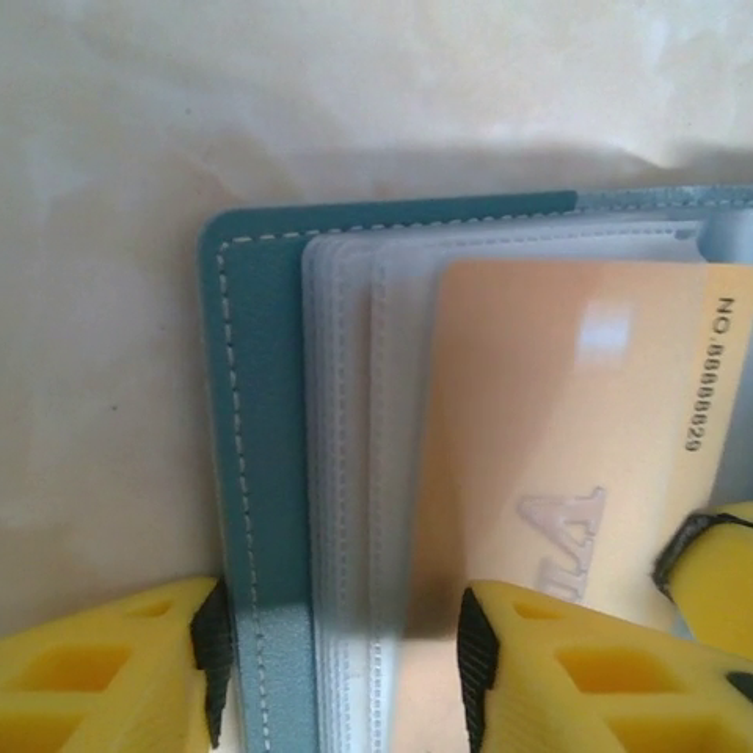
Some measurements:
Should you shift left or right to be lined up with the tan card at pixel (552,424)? right
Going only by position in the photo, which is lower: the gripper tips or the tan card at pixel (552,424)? the gripper tips
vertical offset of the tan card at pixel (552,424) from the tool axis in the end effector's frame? up: 28 millimeters
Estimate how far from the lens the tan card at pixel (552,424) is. around 87 millimeters
